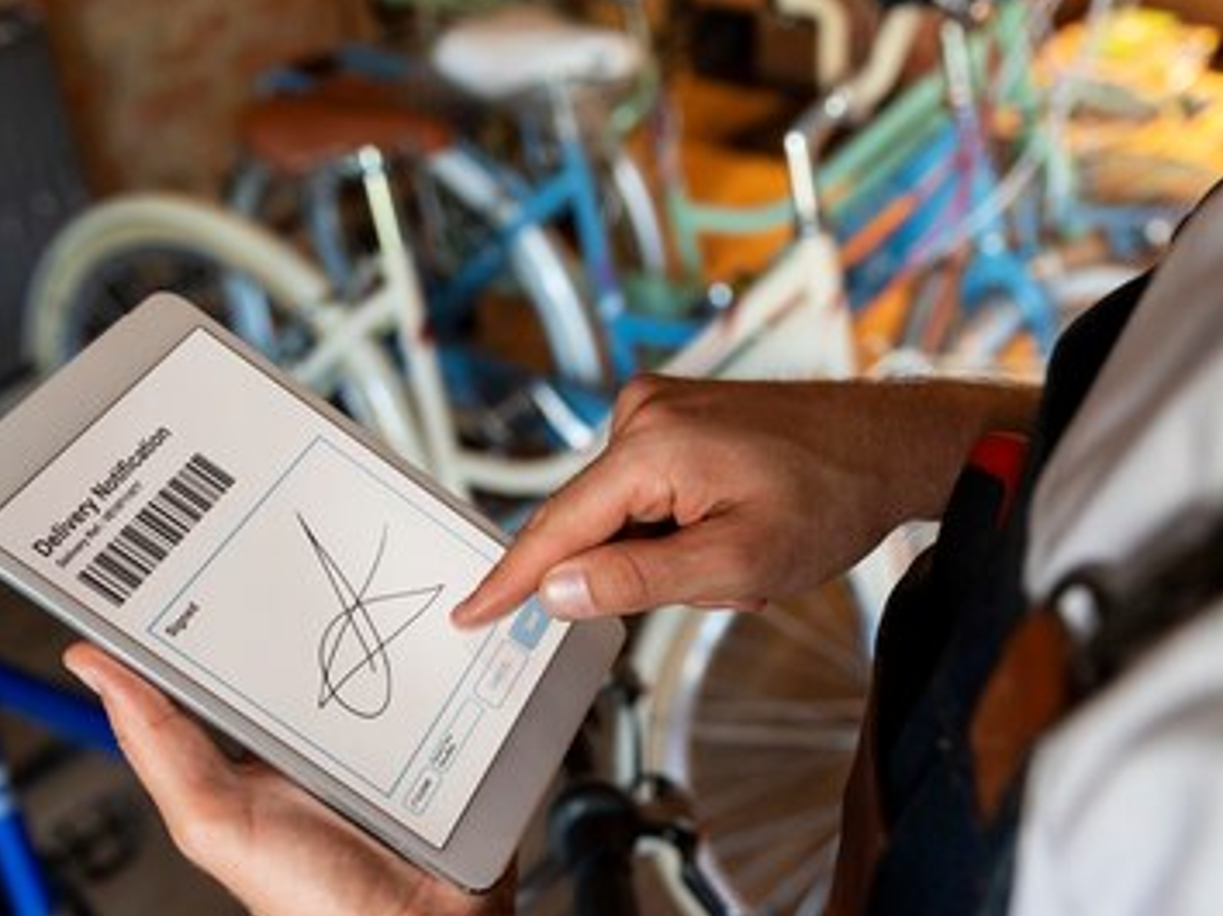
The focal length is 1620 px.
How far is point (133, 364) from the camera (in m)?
0.479
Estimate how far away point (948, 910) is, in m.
0.318
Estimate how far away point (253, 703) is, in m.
0.443
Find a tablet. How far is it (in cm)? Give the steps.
Location: (281, 585)
Edges: (25, 399), (551, 779)
Span in pixels = sqrt((551 - 25)**2 + (779 - 399)**2) = 649 px
Physical span ~ 18.5 cm
Distance = focal length * physical span / span in pixels = 1620 * 18.5 / 649 = 46.2 cm
